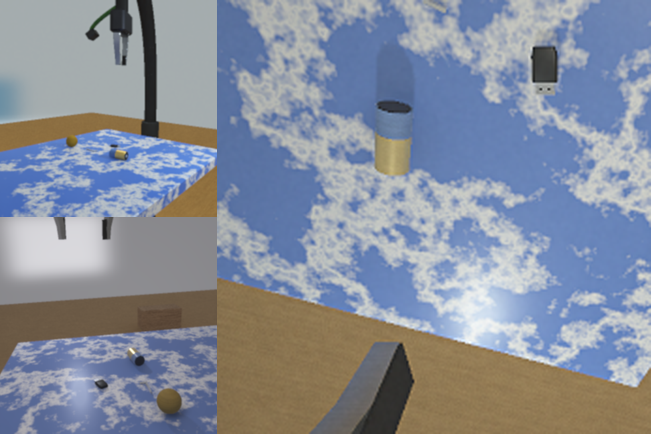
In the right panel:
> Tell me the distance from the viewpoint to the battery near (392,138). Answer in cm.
37.6 cm
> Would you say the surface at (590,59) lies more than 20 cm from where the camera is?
yes
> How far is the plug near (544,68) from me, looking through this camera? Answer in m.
0.341 m
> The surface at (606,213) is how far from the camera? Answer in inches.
15.4 in
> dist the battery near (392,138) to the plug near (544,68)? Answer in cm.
12.2 cm
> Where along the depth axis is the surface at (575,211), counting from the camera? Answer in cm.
39.8 cm
